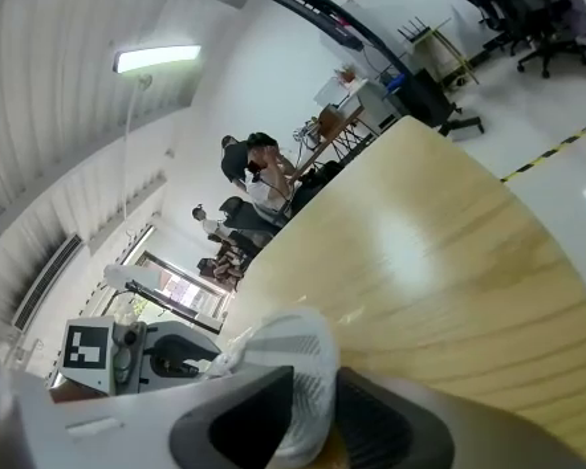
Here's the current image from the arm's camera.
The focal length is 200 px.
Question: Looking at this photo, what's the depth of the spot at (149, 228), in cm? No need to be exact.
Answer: Around 476 cm.

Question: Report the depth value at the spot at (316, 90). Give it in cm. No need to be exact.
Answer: Around 264 cm.

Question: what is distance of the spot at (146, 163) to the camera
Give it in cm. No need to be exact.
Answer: Around 348 cm.

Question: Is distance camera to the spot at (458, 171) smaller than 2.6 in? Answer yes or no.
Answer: No.

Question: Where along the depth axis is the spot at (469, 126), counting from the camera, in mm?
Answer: Around 1194 mm.

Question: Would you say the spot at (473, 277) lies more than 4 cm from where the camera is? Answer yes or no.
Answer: Yes.

